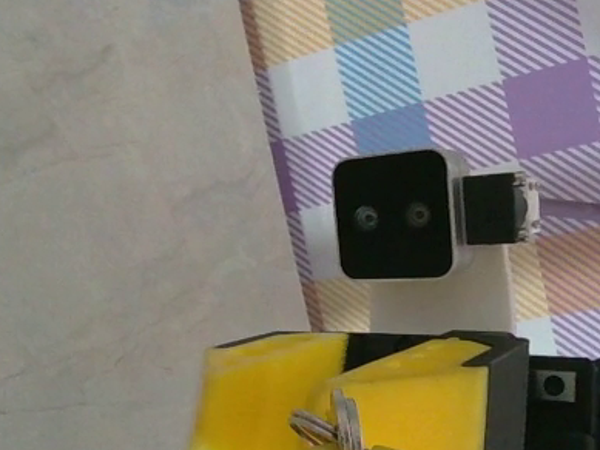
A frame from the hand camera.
[request] Given the spot at pixel (199,222) and the spot at pixel (383,439), return the one closer to the camera.
[reply] the spot at pixel (383,439)
[request] How far into the scene is the spot at pixel (201,174), counting from the camera?
[reply] 528 mm
[request] What is the depth value of the spot at pixel (131,239)?
[reply] 428 mm
[request] Checking: how far is the spot at pixel (199,222) from the spot at pixel (131,239)?
[reply] 89 mm
[request] For this image, determine the depth of the spot at pixel (529,321).
[reply] 659 mm
[request] Range to the spot at pixel (249,74)?
[reply] 660 mm
[request] Depth to the spot at pixel (259,165), please.
[reply] 641 mm
